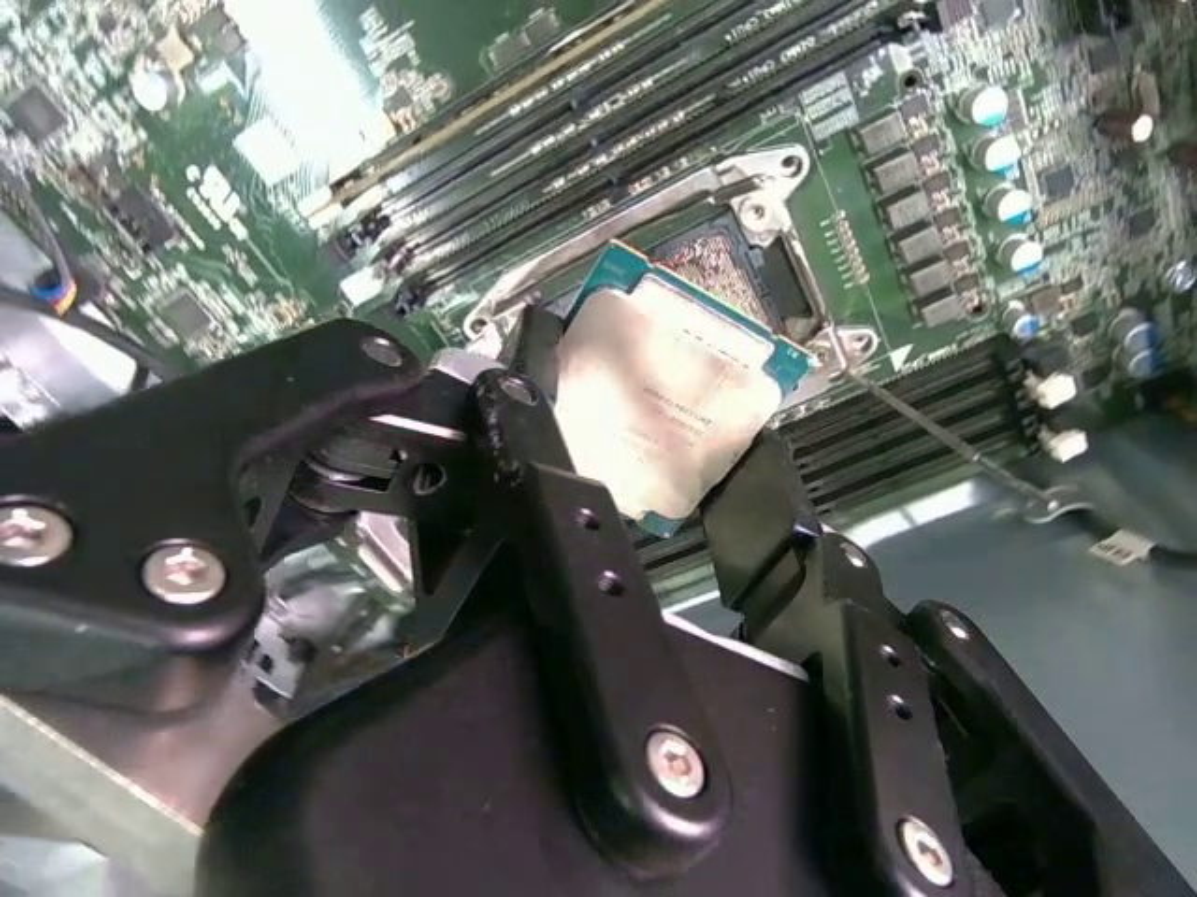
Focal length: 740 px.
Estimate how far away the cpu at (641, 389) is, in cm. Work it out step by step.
Actual size ~ 4.3 cm
Opposite edges: (560, 341), (745, 451)
Size in the image = sqrt((745 - 560)**2 + (451 - 341)**2) = 215 px
Depth = focal length * actual size / size in the image = 740 * 4.3 / 215 = 14.8 cm
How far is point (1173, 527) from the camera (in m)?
0.194
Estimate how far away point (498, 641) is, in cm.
7.6
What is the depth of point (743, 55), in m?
0.173
